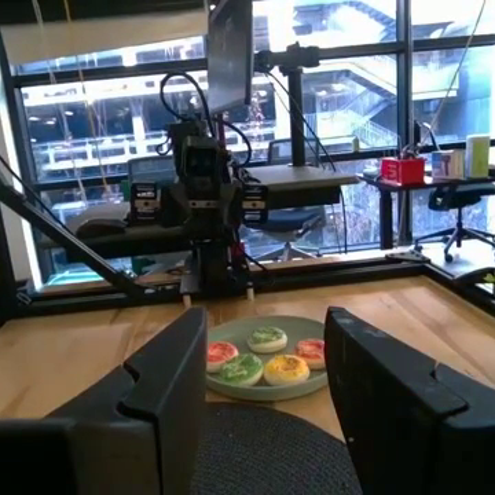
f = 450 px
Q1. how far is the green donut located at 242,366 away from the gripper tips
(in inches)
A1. 15 inches.

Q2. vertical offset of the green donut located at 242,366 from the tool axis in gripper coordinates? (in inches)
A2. Down: 9 inches.

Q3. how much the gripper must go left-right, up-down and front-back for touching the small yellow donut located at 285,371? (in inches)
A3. Right: 2 inches; down: 9 inches; forward: 12 inches.

